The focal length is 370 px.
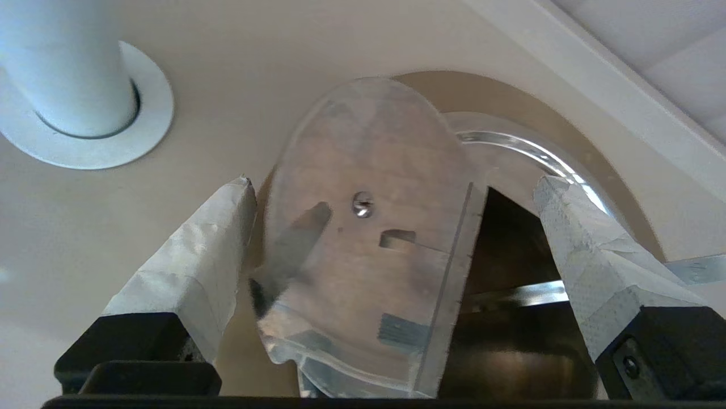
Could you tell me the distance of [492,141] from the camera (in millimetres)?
236

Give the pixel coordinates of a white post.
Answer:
[67, 62]
